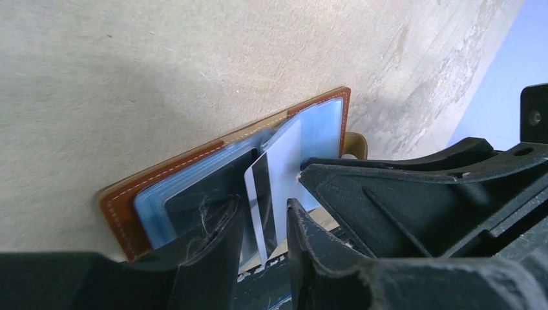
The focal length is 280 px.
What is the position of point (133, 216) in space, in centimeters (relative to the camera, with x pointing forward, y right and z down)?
(11.5, -6.0, 2.4)

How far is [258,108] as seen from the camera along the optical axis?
14.3 cm

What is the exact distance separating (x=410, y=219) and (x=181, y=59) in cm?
13.8

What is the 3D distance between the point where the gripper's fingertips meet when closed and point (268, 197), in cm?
1.8

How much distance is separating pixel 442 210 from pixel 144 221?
14.9 centimetres

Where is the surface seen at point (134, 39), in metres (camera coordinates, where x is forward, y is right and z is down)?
(0.090, -0.047, -0.039)

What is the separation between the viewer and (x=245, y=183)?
0.474ft

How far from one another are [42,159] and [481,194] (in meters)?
0.187

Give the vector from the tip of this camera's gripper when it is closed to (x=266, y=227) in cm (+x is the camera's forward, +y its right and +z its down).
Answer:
(2.8, 0.0, 1.9)

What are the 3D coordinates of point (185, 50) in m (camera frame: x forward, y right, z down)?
(0.103, -0.035, -0.040)

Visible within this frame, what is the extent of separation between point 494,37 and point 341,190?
428mm

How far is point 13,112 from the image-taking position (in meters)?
0.078

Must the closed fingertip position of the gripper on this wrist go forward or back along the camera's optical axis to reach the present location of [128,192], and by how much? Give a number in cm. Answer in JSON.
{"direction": "back", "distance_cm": 3.9}

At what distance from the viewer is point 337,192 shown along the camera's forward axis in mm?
158

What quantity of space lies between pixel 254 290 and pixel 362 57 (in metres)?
0.200

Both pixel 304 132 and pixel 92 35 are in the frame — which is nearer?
pixel 92 35

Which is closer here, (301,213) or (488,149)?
(301,213)

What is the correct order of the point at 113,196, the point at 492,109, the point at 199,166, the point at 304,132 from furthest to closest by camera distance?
1. the point at 492,109
2. the point at 304,132
3. the point at 199,166
4. the point at 113,196

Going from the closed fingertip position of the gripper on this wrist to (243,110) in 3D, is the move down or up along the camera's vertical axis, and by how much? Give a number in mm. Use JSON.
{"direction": "up", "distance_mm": 48}

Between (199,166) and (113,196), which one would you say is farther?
(199,166)

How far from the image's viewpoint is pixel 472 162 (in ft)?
0.572

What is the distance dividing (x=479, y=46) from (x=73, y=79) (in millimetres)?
472

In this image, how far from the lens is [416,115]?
0.324 meters

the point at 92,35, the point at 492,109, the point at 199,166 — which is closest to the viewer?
the point at 92,35

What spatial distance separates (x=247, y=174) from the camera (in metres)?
0.142

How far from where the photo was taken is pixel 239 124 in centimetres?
13.9

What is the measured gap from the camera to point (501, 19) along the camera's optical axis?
0.394 meters
